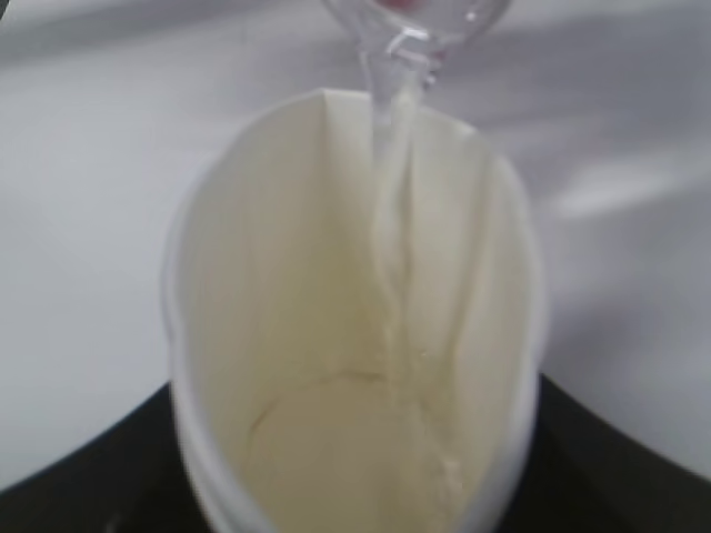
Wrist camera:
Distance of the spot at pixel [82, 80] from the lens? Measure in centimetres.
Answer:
It's roughly 35.9 cm from the lens.
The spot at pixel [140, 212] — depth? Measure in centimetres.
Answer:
27.5 cm or so.
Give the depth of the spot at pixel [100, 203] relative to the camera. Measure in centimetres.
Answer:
Around 28.4 cm.
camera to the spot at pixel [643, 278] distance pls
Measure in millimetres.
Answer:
That's 215 mm.
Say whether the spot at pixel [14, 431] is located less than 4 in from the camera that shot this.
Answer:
nope
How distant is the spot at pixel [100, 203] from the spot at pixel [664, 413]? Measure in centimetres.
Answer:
26.7 cm or so.
